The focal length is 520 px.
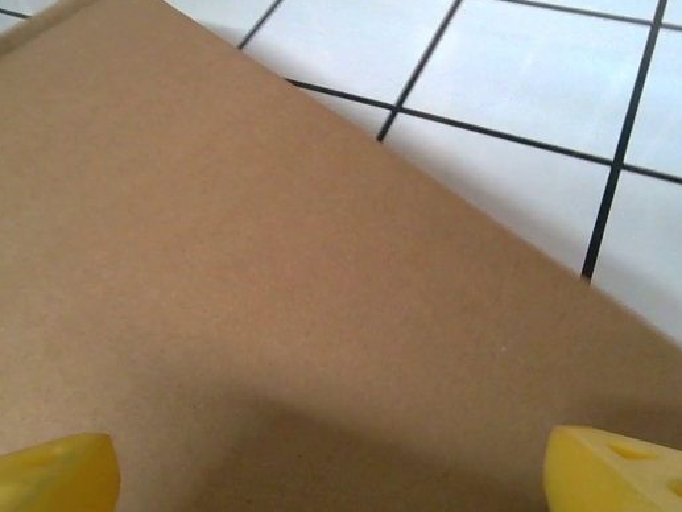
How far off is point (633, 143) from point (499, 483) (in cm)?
17.6

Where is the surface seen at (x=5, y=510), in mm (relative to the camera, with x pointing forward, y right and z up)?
(63, -42, -32)

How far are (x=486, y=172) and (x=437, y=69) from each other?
7.1 cm

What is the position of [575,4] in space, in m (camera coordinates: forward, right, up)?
(0.284, 0.125, 0.134)

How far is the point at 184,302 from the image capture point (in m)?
0.149

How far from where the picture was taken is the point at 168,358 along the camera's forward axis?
140 millimetres

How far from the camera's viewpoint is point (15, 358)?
142 mm

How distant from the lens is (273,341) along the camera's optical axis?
14.1cm

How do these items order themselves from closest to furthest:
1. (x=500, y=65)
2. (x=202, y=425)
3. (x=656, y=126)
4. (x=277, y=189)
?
(x=202, y=425) < (x=277, y=189) < (x=656, y=126) < (x=500, y=65)

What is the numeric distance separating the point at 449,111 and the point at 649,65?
0.326 ft

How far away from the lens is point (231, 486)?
0.398 ft

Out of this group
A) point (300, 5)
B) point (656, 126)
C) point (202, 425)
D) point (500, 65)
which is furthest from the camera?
point (300, 5)

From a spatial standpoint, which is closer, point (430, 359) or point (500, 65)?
point (430, 359)

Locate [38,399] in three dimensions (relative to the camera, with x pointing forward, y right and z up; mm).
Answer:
(135, -81, -39)

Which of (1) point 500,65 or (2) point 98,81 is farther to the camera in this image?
(1) point 500,65

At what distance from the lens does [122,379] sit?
5.39 inches

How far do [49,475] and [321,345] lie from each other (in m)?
0.078

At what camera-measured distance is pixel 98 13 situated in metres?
0.234

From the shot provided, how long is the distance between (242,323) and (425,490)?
6.4cm

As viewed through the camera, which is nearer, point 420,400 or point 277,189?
point 420,400

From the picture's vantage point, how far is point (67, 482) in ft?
0.248

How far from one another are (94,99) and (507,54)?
0.647ft

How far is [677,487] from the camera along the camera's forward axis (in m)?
0.070
